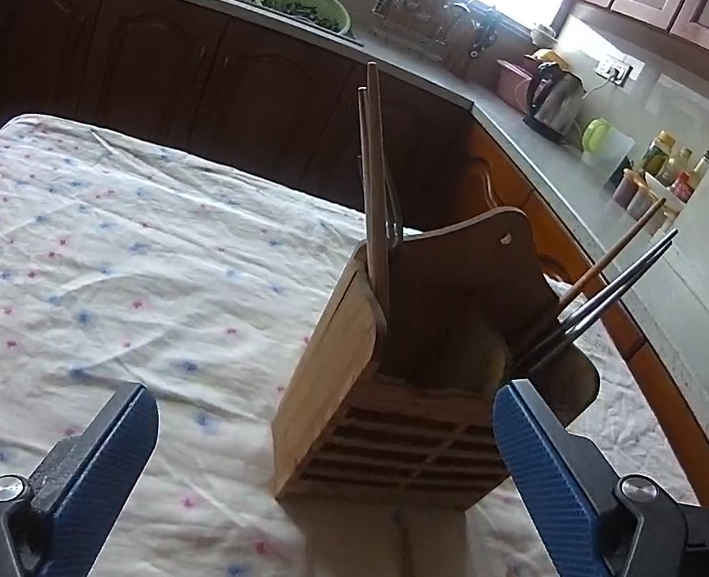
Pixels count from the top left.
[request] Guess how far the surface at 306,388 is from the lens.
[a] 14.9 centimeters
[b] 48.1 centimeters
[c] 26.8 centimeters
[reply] c
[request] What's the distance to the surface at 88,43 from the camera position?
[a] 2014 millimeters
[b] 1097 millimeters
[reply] b
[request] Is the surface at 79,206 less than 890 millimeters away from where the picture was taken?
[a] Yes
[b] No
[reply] a
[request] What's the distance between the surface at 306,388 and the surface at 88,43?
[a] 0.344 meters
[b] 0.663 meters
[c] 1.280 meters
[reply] c
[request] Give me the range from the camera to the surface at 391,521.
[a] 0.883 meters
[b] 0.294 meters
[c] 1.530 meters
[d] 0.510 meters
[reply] b
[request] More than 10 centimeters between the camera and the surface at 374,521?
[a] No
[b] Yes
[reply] b
